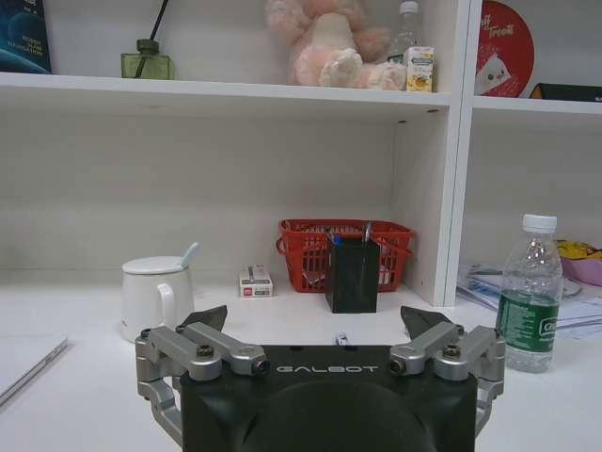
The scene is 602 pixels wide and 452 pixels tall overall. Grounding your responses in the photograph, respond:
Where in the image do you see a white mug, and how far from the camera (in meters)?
[155, 297], 0.442 meters

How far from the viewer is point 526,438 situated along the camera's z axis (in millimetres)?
306

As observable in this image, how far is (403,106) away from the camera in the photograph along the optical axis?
1.924 feet

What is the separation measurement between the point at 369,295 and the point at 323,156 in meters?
0.340

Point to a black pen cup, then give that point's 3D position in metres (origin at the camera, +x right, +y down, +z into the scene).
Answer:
(353, 275), at (0.087, 0.071, 0.566)

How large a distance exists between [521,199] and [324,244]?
0.529 m

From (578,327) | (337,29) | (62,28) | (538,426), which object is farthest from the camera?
(62,28)

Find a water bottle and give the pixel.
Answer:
(526, 295)

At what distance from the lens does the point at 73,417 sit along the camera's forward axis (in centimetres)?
31.8

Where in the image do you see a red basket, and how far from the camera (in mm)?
(308, 263), 651 mm

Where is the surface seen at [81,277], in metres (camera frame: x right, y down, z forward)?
(-0.426, 0.096, 0.726)

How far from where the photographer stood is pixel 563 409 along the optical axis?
347mm

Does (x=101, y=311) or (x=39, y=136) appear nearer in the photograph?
(x=101, y=311)

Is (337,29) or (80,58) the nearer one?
(337,29)

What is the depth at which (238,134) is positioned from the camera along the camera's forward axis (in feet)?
2.515

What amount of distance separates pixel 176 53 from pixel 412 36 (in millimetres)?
456

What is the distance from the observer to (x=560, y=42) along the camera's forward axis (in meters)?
0.802

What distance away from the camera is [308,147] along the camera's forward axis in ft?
2.571

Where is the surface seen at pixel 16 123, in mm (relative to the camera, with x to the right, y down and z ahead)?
(-558, -210, 727)

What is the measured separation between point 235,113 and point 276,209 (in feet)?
0.719

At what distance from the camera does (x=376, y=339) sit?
48.7 cm
